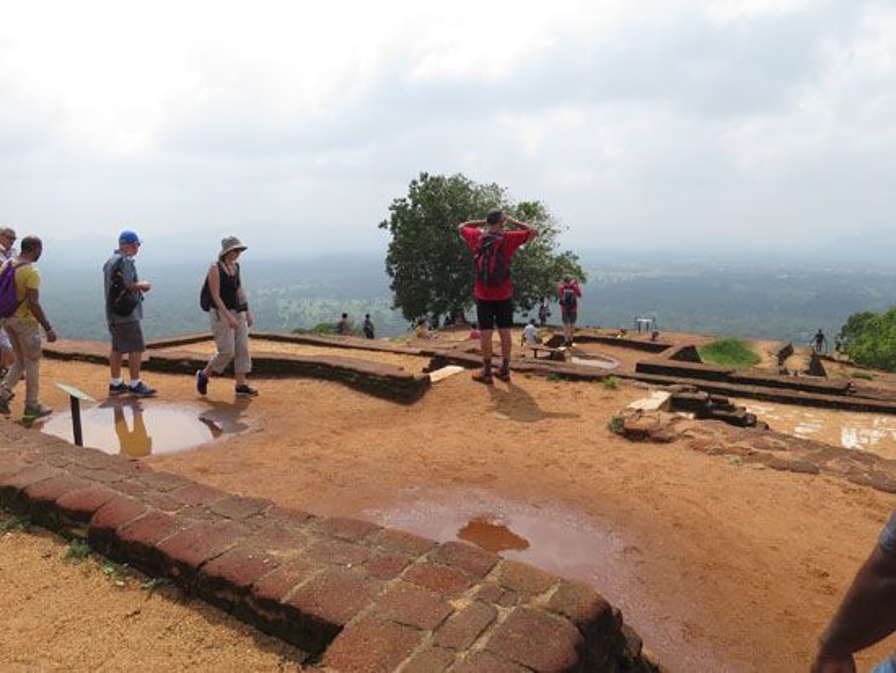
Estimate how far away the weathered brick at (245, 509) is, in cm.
352.3
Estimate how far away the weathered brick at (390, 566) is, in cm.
292.0
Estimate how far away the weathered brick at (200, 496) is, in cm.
365.0
